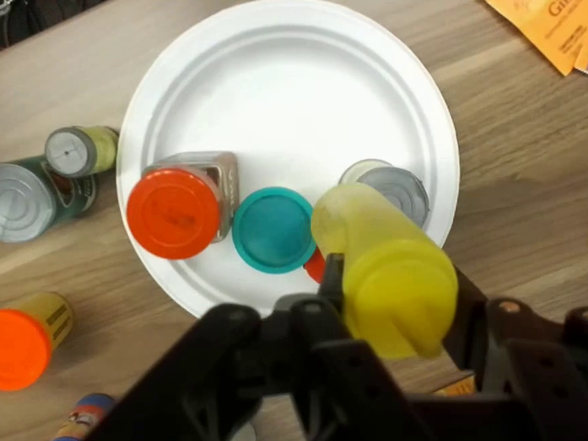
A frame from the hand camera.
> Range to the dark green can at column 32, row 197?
27.1 centimeters
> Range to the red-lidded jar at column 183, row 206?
22.6 centimeters
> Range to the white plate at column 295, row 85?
31.8 centimeters
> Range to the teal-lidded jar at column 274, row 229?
28.7 centimeters
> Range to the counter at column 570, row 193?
33.6 centimeters
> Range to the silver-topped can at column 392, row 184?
26.9 centimeters
